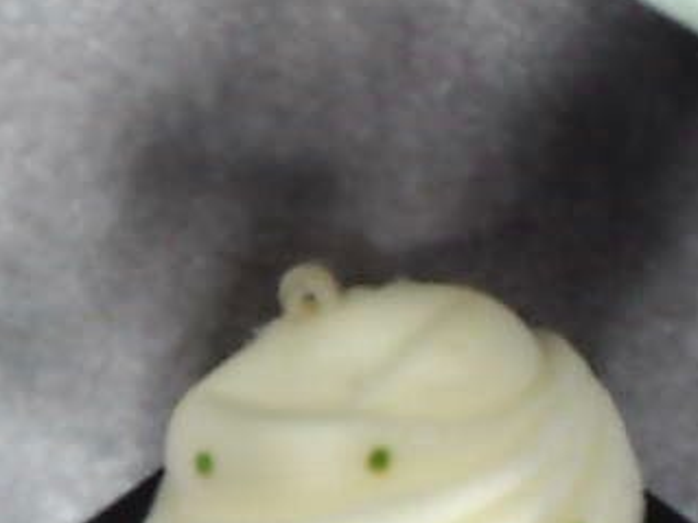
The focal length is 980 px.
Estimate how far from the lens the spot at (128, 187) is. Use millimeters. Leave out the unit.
111
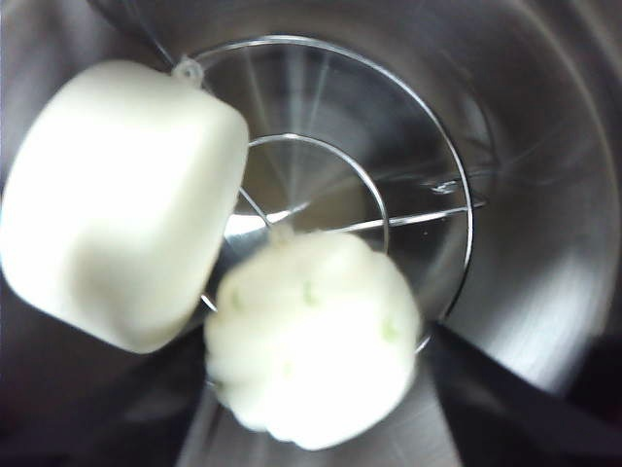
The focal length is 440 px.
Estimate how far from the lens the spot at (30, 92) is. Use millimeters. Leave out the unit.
132
